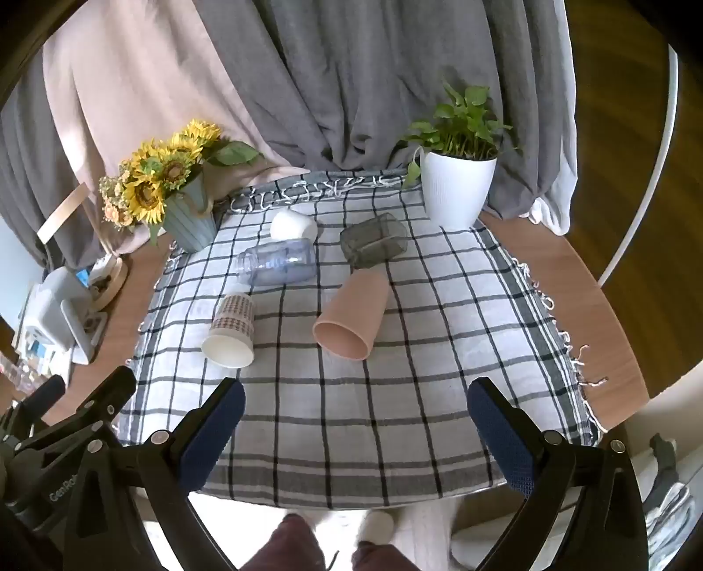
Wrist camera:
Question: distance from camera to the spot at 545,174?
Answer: The depth is 0.390 metres.

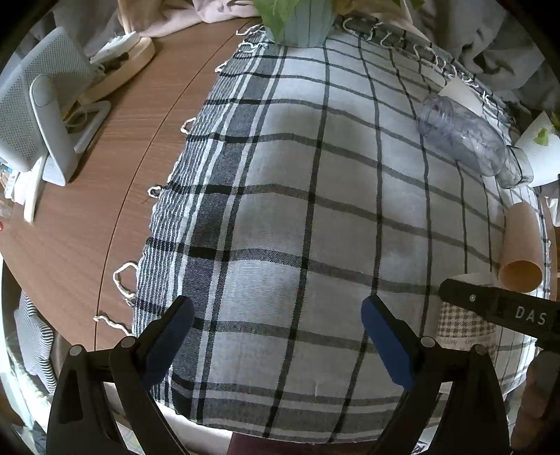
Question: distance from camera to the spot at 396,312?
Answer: The depth is 0.151 metres.

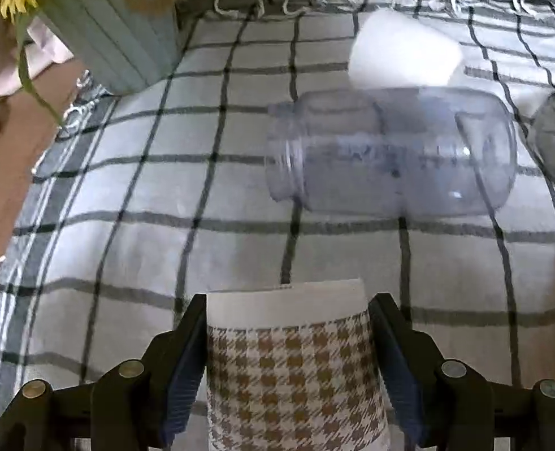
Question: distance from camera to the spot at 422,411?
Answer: The depth is 0.065 metres.

